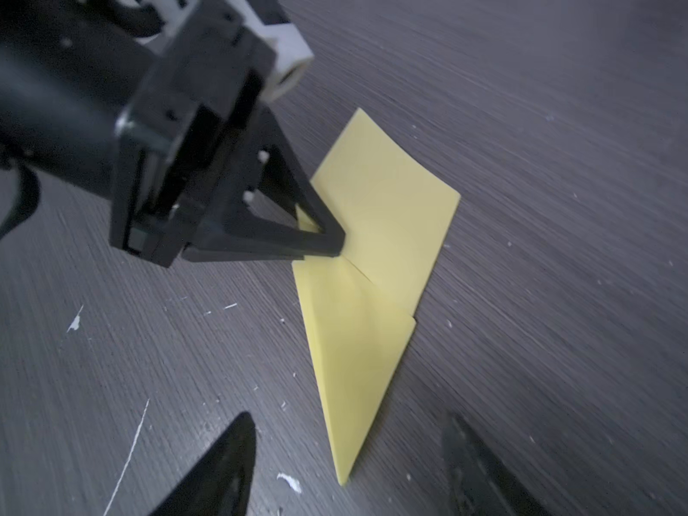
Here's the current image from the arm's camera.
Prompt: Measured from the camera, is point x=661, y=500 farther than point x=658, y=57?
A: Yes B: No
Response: B: No

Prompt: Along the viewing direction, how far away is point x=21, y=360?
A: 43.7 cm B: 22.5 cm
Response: B: 22.5 cm

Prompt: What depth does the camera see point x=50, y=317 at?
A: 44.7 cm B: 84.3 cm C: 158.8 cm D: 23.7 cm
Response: D: 23.7 cm

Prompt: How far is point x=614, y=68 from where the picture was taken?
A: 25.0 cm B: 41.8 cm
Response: A: 25.0 cm

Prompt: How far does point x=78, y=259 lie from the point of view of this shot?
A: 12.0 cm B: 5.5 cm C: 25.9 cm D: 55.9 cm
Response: C: 25.9 cm

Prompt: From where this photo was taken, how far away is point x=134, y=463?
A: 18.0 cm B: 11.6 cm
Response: A: 18.0 cm

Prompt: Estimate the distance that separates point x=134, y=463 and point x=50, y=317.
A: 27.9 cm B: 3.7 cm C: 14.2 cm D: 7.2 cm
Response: C: 14.2 cm

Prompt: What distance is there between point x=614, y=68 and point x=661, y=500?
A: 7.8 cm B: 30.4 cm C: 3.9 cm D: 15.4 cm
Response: B: 30.4 cm

